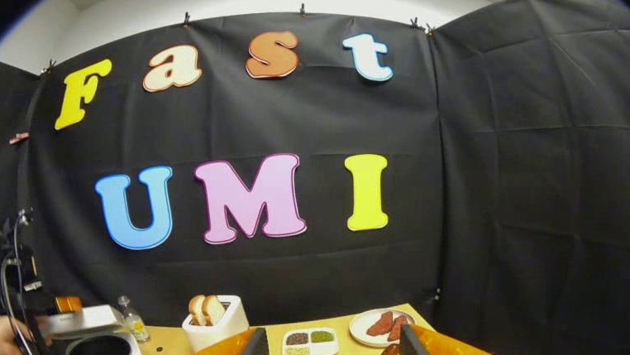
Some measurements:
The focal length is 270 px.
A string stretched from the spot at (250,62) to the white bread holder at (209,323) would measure 0.974 metres.
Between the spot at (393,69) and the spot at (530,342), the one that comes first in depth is the spot at (530,342).
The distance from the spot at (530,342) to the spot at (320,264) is 0.858 metres.
